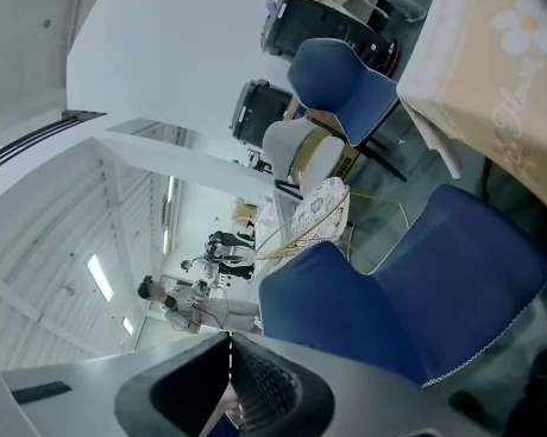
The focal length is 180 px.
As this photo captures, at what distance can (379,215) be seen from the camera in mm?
1134

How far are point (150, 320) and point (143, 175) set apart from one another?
359.5cm

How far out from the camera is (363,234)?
1.206m

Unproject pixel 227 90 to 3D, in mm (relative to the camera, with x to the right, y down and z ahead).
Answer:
(-458, -1512, 1882)

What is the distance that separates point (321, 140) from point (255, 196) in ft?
2.491

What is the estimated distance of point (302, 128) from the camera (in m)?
1.203

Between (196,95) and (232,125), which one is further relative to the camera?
(196,95)

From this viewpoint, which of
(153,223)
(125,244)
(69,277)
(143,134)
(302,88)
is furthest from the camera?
(153,223)

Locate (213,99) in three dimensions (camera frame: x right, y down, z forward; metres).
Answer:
(-0.642, -1.456, 1.918)

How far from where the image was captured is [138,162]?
1405 mm

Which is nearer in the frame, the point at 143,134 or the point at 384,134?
the point at 384,134

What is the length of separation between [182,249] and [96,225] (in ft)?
8.745

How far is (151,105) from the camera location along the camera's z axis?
1822mm

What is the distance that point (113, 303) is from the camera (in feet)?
7.985

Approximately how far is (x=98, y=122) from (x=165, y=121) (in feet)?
2.785

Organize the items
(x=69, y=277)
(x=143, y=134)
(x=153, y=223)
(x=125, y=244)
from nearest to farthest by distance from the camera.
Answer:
(x=69, y=277)
(x=143, y=134)
(x=125, y=244)
(x=153, y=223)

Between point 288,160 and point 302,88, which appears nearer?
point 302,88

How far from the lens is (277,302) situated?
37.2 cm

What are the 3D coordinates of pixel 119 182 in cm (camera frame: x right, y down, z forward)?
(-198.4, -56.8, 184.7)

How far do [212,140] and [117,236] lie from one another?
2.970 m

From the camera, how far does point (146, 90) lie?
1.697 metres

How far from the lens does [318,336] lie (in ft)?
1.017

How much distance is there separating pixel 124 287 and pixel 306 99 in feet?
14.730
